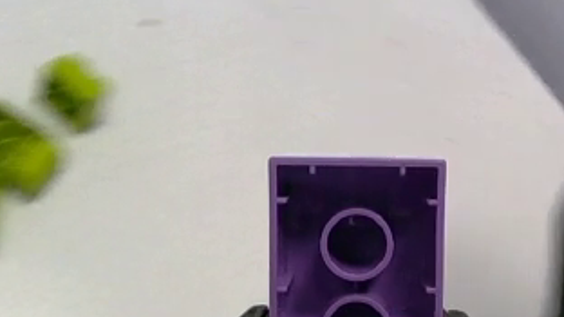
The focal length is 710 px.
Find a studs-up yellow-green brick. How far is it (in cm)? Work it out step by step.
Location: (75, 89)
Edge pixels: (54, 112), (93, 72)
Apparent span = √((93 - 54)² + (112 - 72)²) = 56 px
Actual span ≈ 3.5 cm
Distance = focal length × actual span / apparent span = 710 × 3.5 / 56 = 44.4 cm
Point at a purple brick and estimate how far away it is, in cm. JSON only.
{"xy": [355, 225], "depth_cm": 13.2}
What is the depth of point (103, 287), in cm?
39.4
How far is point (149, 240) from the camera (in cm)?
42.2
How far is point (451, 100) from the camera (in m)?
0.66
